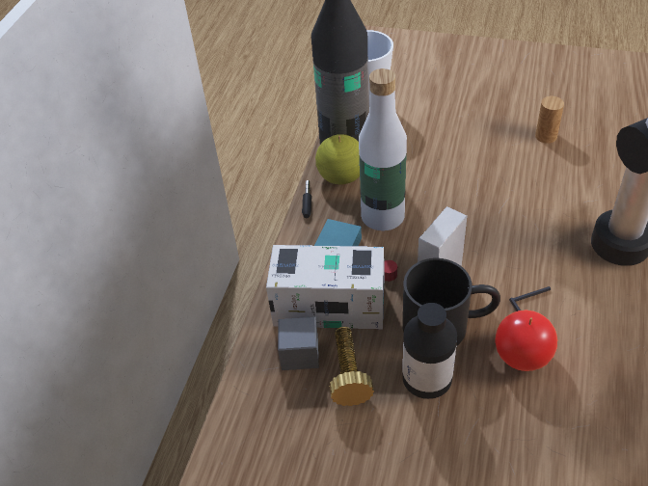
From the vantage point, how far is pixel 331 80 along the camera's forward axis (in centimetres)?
105.5

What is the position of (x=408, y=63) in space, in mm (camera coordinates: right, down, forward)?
(142, -302, 1304)

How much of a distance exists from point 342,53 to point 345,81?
0.148ft

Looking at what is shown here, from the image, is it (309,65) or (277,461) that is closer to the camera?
(277,461)

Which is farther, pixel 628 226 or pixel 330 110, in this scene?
pixel 330 110

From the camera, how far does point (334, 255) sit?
3.032 feet

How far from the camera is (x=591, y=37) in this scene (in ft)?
8.48

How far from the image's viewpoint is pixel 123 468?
151.3 cm

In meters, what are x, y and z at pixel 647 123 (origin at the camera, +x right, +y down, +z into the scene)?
(0.358, -0.132, 0.851)

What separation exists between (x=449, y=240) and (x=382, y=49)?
0.40m

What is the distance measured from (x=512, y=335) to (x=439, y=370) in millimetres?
95

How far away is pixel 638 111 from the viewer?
3.896 ft

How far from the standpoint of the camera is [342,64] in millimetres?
1033

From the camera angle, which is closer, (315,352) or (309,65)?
(315,352)

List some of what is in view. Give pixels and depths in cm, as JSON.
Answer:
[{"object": "bolt", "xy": [349, 379], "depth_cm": 84.4}, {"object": "mug", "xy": [445, 291], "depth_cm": 94.4}, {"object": "cylinder", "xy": [549, 119], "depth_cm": 111.8}, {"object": "plug", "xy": [307, 202], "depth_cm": 107.9}]

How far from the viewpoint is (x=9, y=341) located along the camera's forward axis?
108.4 centimetres

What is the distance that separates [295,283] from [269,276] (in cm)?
3.3

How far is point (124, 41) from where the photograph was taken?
1.27 metres
